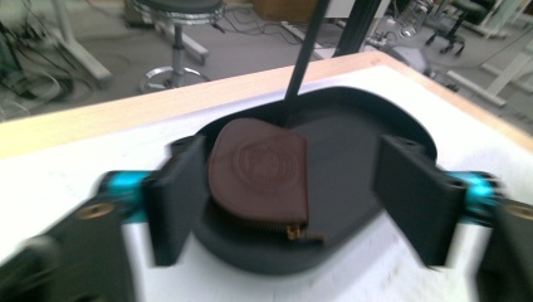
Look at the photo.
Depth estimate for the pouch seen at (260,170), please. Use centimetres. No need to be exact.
Approx. 23 centimetres
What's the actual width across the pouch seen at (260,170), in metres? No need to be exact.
Approx. 0.08 metres
